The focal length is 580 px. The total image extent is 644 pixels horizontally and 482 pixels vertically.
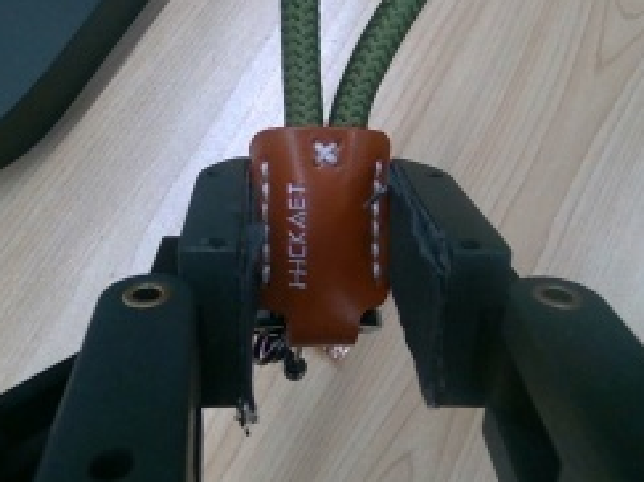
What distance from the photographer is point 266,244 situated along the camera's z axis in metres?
0.101

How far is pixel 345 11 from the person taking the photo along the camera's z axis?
0.806 ft

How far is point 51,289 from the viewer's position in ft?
0.708

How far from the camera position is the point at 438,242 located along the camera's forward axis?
0.083 meters

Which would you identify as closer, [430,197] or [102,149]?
[430,197]

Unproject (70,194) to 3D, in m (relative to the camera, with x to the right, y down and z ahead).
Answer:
(-0.101, -0.019, 0.223)

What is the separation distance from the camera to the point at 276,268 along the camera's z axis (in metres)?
0.102

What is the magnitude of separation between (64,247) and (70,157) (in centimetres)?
3.7

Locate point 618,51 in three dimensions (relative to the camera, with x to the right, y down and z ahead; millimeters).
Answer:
(127, -82, 251)

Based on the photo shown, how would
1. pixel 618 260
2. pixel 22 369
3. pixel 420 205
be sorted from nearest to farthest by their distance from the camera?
pixel 420 205 < pixel 22 369 < pixel 618 260

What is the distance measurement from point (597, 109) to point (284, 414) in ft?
0.583

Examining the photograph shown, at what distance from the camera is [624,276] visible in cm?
23.3

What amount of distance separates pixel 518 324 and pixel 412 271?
0.021 metres

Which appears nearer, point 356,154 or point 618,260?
point 356,154

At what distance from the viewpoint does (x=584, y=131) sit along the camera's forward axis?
9.57 inches

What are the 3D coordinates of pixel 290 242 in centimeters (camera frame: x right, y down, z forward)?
(-0.6, 0.0, 10.1)

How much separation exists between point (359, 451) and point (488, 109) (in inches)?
5.72

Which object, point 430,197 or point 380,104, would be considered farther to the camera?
point 380,104

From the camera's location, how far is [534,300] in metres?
0.077

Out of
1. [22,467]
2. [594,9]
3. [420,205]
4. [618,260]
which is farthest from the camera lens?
[594,9]

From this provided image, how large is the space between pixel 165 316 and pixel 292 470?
15.7 cm

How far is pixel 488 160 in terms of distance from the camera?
0.238 m

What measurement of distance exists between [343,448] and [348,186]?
141 mm
